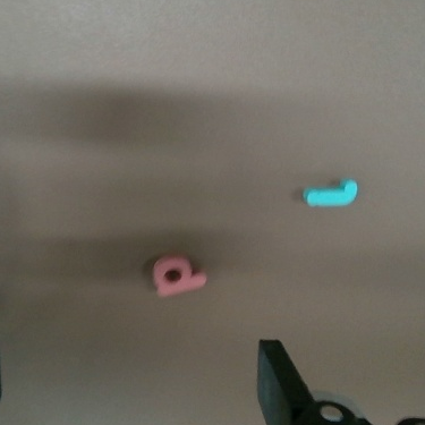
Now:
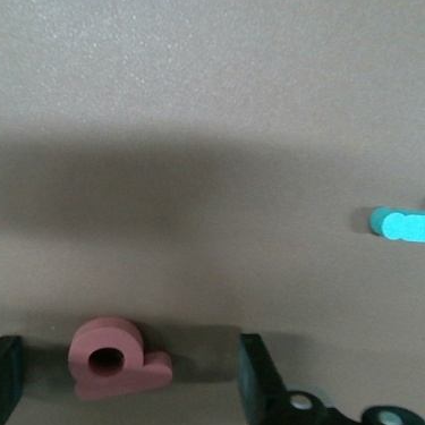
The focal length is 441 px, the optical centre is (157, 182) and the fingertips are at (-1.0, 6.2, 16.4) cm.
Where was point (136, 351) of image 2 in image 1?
[187, 270]
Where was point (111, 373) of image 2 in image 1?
[175, 282]
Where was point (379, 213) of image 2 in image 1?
[306, 191]
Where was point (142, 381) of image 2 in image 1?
[191, 285]
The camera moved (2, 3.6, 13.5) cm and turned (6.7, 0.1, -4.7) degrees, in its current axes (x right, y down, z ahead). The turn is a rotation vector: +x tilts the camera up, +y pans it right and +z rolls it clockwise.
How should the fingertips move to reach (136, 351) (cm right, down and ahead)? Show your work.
In image 1: (187, 270)
Lens distortion: small
Corrected for the turn = (187, 270) rotated by (-6.7, -0.1, 4.7) degrees = (177, 327)
Shift in x = 177 − 136 = 41 px
Pixels from centre = 177 − 157 = 20 px
Depth = (focal length × move right − pixels from centre × move ahead) / shift = (441 × 2 − 20 × 13.5) / 41 = (882 − 270) / 41 = 612 / 41 = 14.9 cm
Right of the camera = (x − centre x) × depth / focal length = (136 − 157) × 14.9 / 441 = -0.7 cm
Down from the camera = (y − centre y) × depth / focal length = (351 − 182) × 14.9 / 441 = 5.7 cm
Offset = (right, down, depth) − fingertips = (-0.7, 5.7, 14.9) − (-1.0, 6.2, 16.4) = (0.3, -0.5, -1.5) cm
If I closed now, would that point be between the fingertips? yes
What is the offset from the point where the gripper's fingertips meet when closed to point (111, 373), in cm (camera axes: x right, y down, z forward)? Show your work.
In image 1: (175, 282)
Lens distortion: small
Corrected for the turn = (175, 282) rotated by (-6.7, -0.1, 4.7) degrees = (164, 339)
Shift in x = 164 − 111 = 53 px
Pixels from centre = 164 − 157 = 7 px
Depth = (focal length × move right − pixels from centre × move ahead) / shift = (441 × 2 − 7 × 13.5) / 53 = (882 − 94.5) / 53 = 787.5 / 53 = 14.9 cm
Right of the camera = (x − centre x) × depth / focal length = (111 − 157) × 14.9 / 441 = -1.6 cm
Down from the camera = (y − centre y) × depth / focal length = (373 − 182) × 14.9 / 441 = 6.5 cm
Offset = (right, down, depth) − fingertips = (-1.6, 6.5, 14.9) − (-1.0, 6.2, 16.4) = (-0.6, 0.3, -1.5) cm
If I closed now, would that point be between the fingertips? yes
